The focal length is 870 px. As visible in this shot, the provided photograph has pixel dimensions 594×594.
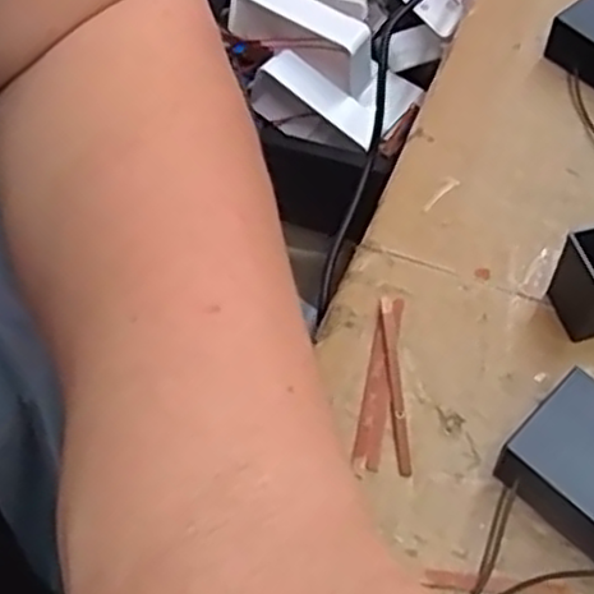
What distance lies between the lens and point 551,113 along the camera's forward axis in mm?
273

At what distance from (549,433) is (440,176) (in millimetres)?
95

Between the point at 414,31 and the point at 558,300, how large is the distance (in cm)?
37.6

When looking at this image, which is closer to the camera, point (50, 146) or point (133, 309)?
point (133, 309)

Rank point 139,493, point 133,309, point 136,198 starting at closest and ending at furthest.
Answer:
point 139,493 → point 133,309 → point 136,198

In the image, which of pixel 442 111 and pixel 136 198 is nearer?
pixel 136 198

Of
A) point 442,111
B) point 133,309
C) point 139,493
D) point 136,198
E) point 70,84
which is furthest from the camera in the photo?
point 442,111

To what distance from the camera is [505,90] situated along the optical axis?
279 mm

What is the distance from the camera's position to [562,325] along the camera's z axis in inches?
9.03

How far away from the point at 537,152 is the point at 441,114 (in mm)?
33

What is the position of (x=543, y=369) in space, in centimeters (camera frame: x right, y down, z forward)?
(6.5, 1.9, 22.4)

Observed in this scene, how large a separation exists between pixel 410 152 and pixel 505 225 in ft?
0.130

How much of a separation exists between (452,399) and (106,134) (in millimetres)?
108

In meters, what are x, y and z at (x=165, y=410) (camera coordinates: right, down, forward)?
(-0.023, 0.020, 0.158)

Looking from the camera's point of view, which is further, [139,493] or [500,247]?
[500,247]

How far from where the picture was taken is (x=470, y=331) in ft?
0.756

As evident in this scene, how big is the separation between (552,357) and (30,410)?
8.32 inches

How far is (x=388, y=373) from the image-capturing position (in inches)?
8.75

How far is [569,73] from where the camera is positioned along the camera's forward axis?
0.279 metres

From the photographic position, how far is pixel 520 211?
252 millimetres

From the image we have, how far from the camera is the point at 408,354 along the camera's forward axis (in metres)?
0.227

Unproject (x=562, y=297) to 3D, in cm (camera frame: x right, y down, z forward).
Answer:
(7.3, 0.0, 23.3)

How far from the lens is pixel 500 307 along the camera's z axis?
9.19 inches
